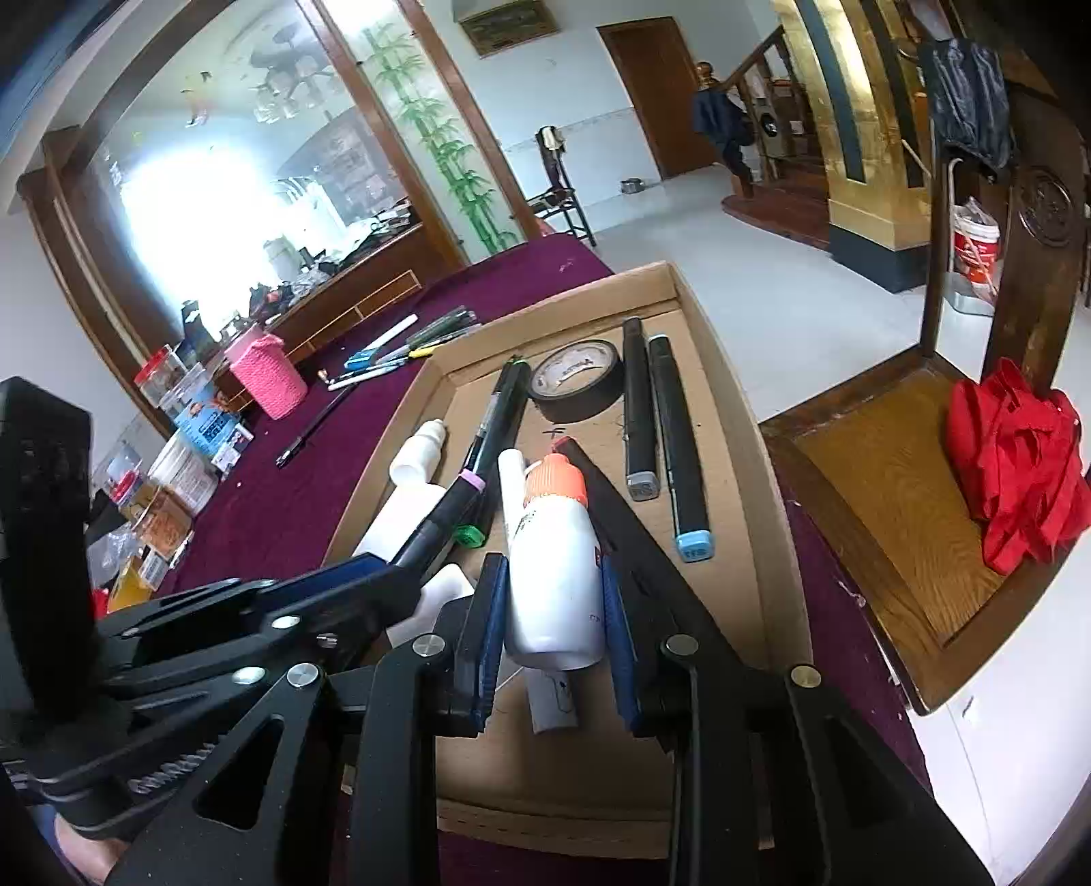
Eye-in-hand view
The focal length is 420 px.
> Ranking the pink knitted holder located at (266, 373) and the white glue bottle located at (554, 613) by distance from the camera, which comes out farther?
The pink knitted holder
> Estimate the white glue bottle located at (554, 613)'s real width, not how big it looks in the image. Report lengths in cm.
2.5 cm
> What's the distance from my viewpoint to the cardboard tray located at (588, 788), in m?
0.105 m
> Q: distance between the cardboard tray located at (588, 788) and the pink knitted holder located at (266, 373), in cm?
62.3 cm
